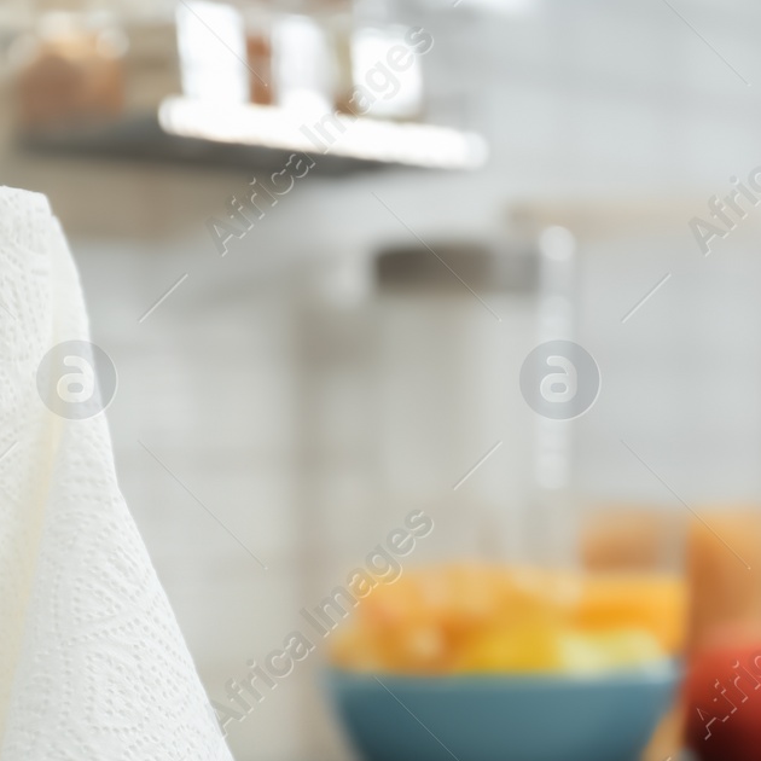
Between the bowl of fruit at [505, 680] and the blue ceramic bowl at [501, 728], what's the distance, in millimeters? 22 mm
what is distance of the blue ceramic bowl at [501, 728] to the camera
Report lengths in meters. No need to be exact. 1.31 m
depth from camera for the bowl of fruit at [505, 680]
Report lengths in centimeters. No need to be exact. 130 cm
